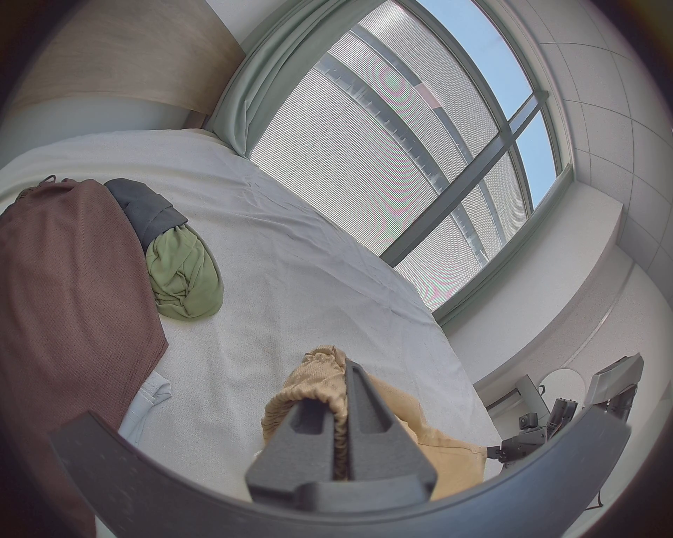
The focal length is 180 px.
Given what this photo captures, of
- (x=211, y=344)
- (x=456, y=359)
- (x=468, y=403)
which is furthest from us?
(x=456, y=359)

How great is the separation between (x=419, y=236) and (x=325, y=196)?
0.780m

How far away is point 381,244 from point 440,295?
0.936m

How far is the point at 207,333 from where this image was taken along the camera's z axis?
19.0cm

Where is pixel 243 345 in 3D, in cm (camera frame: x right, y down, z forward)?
(-12.5, 10.2, 21.6)

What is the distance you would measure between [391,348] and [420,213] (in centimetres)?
126.0

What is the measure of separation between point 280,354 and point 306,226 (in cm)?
56.3

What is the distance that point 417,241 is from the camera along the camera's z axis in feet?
4.481

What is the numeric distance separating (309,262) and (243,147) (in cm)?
81.1

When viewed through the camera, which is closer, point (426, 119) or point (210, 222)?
point (210, 222)

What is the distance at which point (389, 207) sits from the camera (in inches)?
51.37

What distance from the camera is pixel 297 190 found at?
1097 millimetres

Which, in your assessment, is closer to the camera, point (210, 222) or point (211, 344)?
point (211, 344)

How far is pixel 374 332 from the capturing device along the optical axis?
48.4cm

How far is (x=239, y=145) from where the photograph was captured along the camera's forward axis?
2.521 feet

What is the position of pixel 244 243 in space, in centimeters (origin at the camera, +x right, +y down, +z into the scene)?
(-19.7, -5.7, 36.1)

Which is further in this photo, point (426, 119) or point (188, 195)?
point (426, 119)

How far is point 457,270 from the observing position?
64.17 inches

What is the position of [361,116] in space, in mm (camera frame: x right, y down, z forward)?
(151, -932, 890)

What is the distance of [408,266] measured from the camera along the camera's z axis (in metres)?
1.505

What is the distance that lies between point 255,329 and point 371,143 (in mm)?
1220

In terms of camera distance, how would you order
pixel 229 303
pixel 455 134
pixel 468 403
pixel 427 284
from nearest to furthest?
pixel 229 303 < pixel 468 403 < pixel 455 134 < pixel 427 284

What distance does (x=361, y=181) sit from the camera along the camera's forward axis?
45.33 inches
